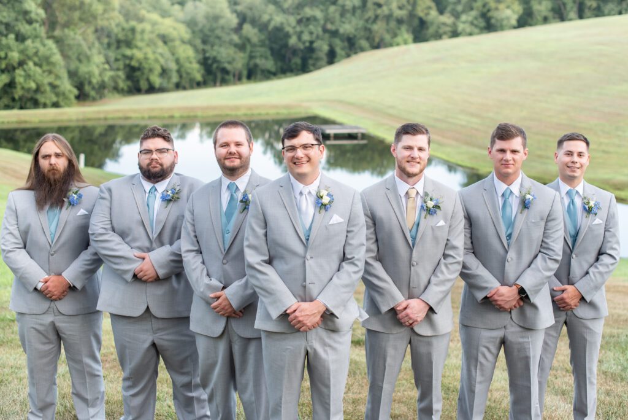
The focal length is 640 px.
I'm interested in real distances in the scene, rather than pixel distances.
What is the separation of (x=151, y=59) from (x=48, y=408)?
54471mm

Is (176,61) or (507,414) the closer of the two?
(507,414)

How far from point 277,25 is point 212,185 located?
67683 mm

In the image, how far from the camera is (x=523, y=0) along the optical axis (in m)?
66.2

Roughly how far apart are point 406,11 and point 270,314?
234 feet

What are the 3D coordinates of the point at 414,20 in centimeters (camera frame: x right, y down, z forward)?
(1155, -2179, 7325)

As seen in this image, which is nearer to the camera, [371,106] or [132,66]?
[371,106]

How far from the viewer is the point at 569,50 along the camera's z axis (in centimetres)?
4294

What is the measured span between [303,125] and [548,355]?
9.63ft

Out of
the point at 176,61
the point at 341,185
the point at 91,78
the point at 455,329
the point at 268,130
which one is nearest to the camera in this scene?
the point at 341,185

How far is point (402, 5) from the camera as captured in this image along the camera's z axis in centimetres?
7162

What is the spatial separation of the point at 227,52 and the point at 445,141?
43124 mm

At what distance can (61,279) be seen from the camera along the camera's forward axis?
5324 millimetres

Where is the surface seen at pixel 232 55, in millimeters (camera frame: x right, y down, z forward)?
(-8634, -16388, 67562)

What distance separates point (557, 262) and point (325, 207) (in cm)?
198

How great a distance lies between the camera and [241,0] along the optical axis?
73.2m

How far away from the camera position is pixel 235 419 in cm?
533

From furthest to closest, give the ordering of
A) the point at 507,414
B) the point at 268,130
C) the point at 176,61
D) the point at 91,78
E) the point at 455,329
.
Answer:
the point at 176,61 → the point at 91,78 → the point at 268,130 → the point at 455,329 → the point at 507,414

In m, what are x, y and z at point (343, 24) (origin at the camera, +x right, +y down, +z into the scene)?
(3.25, -20.63, 70.94)

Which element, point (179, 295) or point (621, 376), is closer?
point (179, 295)

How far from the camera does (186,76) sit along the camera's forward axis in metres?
63.2

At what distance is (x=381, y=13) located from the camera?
71.2 m

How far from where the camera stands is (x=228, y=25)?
221ft
